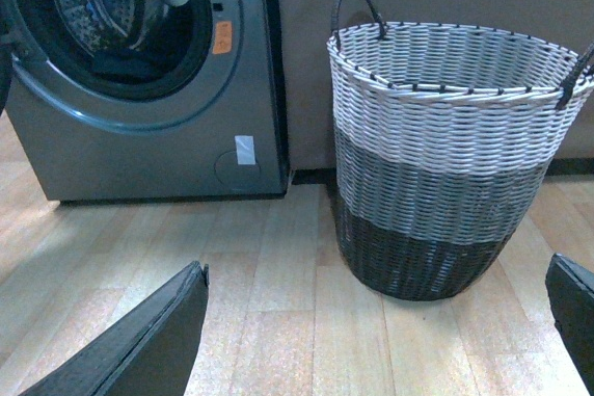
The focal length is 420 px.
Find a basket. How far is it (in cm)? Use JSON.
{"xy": [455, 115], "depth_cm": 54.8}
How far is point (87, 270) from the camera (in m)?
0.849
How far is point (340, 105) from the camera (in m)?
0.664
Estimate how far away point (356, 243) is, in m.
0.763
